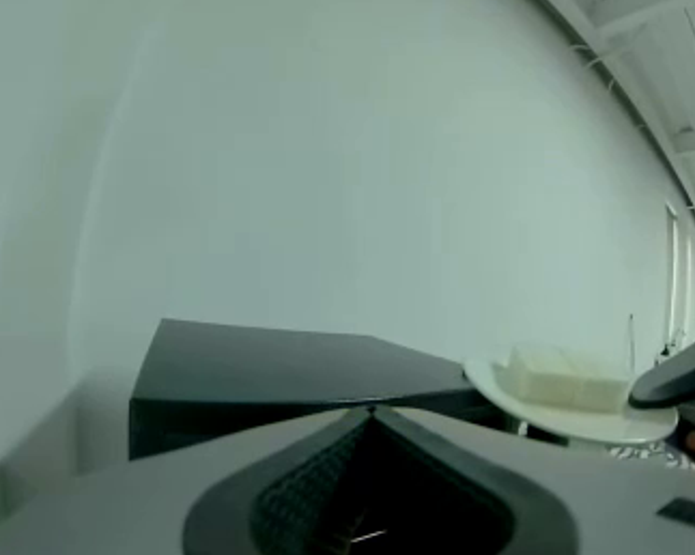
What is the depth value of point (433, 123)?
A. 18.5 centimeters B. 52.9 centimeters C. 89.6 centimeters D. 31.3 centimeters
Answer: C
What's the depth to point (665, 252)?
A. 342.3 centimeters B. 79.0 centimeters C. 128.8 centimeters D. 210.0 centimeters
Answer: D
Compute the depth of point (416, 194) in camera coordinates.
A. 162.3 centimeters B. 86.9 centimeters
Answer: B
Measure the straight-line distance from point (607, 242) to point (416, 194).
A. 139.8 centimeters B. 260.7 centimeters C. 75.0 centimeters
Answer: A
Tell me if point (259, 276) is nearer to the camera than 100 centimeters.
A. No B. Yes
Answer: B
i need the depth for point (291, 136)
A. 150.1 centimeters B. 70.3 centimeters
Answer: B
